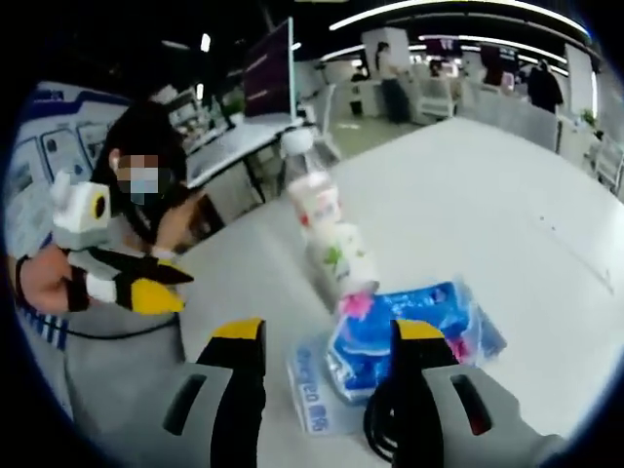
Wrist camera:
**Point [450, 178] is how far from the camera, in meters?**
Measured from the camera, point [450, 178] is 0.363 meters away.

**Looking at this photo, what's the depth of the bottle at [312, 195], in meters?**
The range from the camera to the bottle at [312, 195] is 0.214 meters.

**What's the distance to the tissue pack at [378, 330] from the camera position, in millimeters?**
The camera sees the tissue pack at [378, 330] at a depth of 172 millimeters.

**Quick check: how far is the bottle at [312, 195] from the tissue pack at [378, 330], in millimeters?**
The distance separating the bottle at [312, 195] and the tissue pack at [378, 330] is roughly 151 millimeters.

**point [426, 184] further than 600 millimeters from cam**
nope

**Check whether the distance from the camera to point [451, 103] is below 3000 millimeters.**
yep

